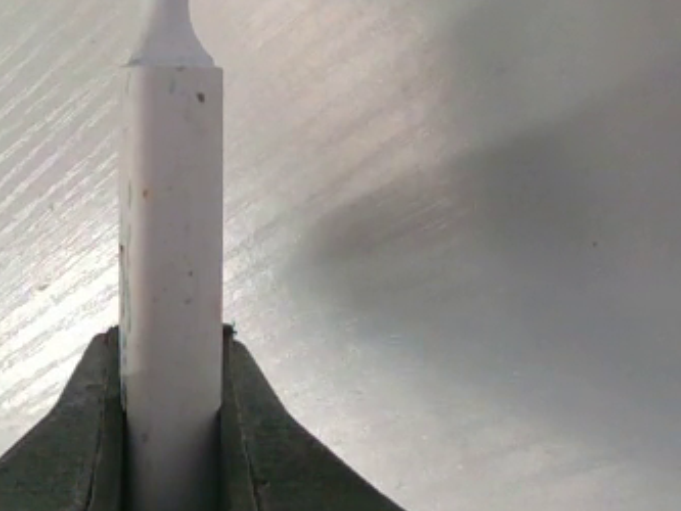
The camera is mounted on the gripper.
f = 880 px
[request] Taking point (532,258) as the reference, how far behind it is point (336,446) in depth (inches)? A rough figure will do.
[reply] 1
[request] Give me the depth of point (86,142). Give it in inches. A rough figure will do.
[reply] 7
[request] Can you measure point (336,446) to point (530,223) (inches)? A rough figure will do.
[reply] 2
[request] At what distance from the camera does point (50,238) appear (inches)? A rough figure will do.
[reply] 7
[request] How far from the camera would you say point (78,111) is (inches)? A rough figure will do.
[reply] 7
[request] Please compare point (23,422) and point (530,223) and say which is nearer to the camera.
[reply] point (530,223)
